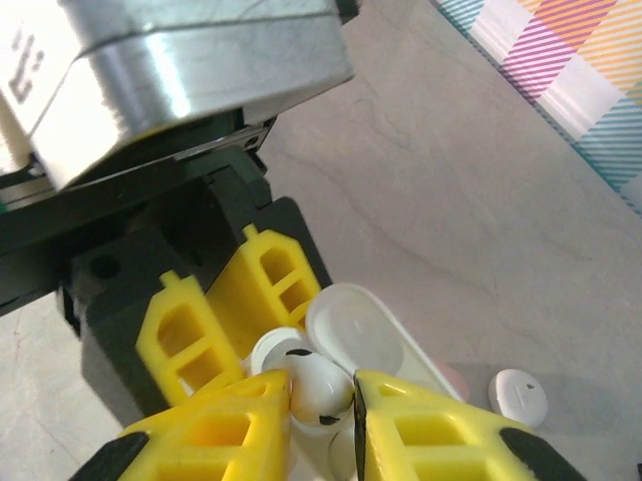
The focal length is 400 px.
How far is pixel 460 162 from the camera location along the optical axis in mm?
498

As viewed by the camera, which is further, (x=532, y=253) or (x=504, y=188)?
(x=504, y=188)

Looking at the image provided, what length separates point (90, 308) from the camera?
0.268 feet

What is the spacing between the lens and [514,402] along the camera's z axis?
0.33m

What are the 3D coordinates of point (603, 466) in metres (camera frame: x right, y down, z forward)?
(0.247, 0.194, 0.337)

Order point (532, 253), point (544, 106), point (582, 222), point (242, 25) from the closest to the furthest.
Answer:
point (242, 25), point (532, 253), point (582, 222), point (544, 106)

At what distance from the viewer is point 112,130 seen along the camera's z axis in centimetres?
4.3

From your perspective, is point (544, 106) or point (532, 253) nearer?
point (532, 253)

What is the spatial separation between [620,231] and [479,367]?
0.932 feet

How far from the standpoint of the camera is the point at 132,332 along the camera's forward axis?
8.5 centimetres

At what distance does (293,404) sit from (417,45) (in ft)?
2.15

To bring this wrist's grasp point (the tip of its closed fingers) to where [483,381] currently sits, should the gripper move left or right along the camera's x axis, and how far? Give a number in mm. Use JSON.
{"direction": "right", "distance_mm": 151}

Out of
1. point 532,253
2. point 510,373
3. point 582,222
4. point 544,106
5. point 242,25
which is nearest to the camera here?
point 242,25

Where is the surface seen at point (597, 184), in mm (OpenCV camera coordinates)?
(375, -76, 521)

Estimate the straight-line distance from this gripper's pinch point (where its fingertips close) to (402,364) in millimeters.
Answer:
23

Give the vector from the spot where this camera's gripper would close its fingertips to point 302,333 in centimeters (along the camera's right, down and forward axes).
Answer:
(-0.5, -1.0, 1.7)

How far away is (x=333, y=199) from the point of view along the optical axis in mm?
435

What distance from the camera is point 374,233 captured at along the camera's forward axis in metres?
0.42

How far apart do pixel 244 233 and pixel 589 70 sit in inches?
24.00

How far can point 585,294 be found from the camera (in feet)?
1.40

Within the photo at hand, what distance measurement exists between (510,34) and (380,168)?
35.0cm

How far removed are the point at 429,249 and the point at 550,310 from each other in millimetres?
139

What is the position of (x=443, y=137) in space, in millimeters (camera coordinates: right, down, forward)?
(168, -137, 518)

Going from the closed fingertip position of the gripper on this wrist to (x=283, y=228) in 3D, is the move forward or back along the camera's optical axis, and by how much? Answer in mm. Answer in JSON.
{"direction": "forward", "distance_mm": 24}

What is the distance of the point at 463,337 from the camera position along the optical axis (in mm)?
377

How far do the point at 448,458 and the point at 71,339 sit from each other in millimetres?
346

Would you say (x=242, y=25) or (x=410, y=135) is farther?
(x=410, y=135)
